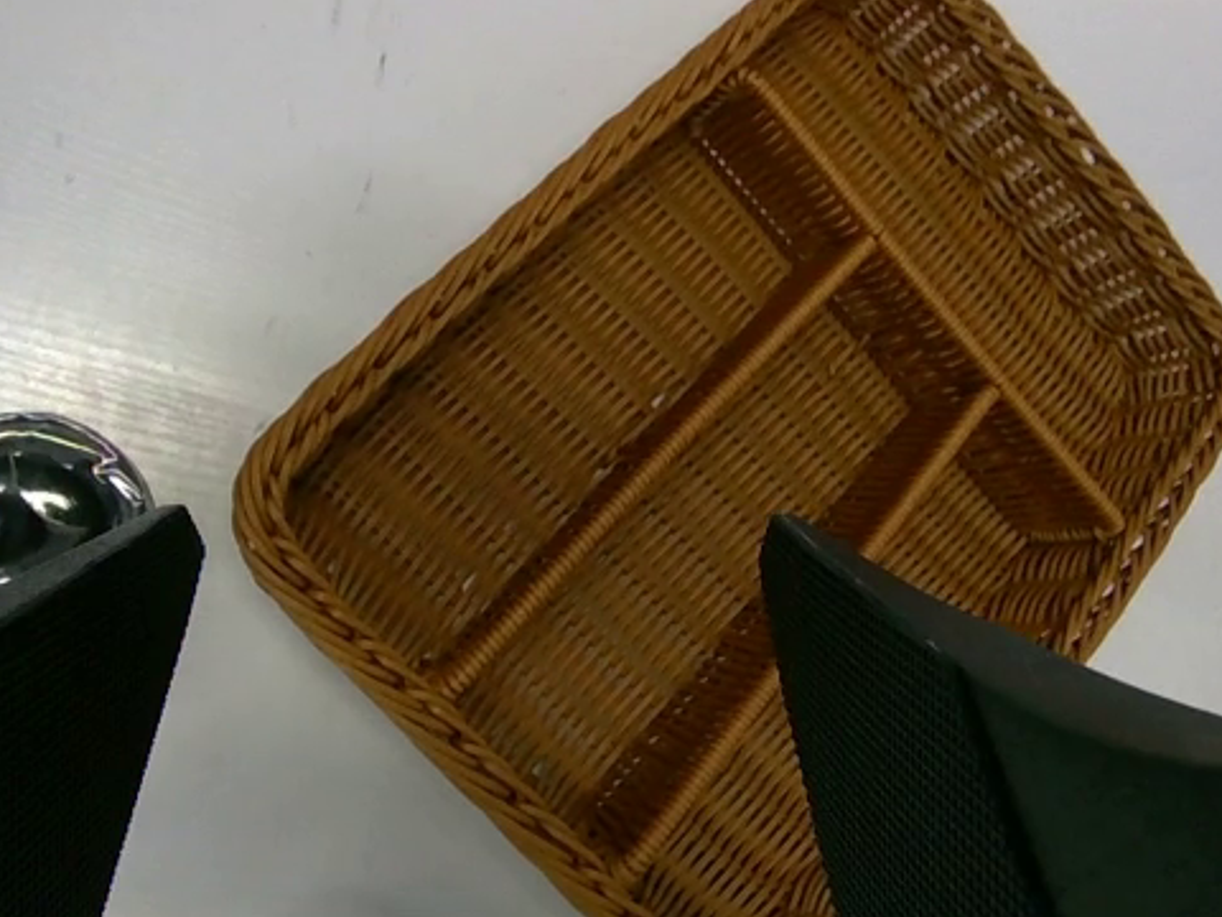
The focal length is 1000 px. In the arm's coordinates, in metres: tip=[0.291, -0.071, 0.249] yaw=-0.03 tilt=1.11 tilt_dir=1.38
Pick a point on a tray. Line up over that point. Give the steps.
Tray: at (772, 454)
Going straight down, the gripper lands at: (320, 570)
Error right in the image ~ 0.195 m
Error up in the image ~ 0.056 m
Image right, in the arm's axes = (cos(yaw), sin(yaw)) = (cos(-0.03), sin(-0.03)) = (1.000, -0.030)
Image up, in the arm's axes = (-sin(yaw), cos(yaw)) = (0.030, 1.000)
Move = error right * image right + error up * image up = 0.195 * (1.000, -0.030) + 0.056 * (0.030, 1.000) = (0.197, 0.050) m
New position = tip + move = (0.291, -0.071) + (0.197, 0.050) = (0.488, -0.021) m
Distance to move = sqrt(0.197**2 + 0.050**2) = 0.203 m
Lined up before moving (within 0.02 m)? 0.203 >= 0.02, so no
